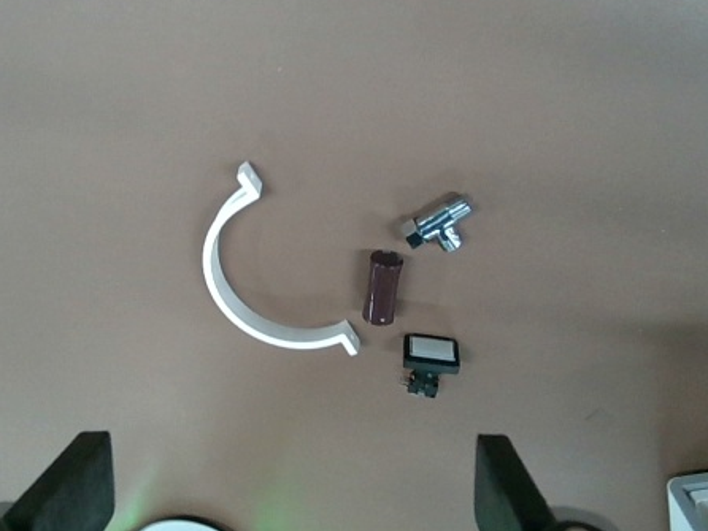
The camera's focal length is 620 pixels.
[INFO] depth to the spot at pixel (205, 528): 709 millimetres
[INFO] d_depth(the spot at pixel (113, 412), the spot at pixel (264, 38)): 187 millimetres
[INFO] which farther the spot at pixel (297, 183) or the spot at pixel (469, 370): the spot at pixel (469, 370)
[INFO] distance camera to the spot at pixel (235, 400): 634 millimetres
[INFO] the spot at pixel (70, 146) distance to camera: 516 millimetres
